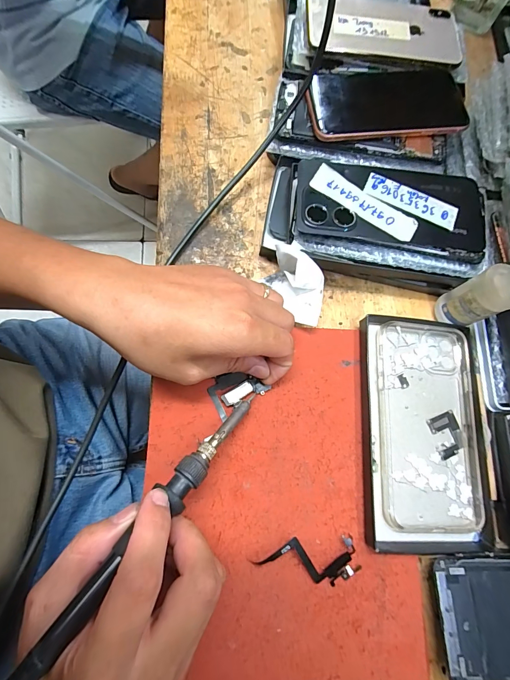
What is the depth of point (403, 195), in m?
0.28
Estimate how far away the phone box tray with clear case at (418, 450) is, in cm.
27.1
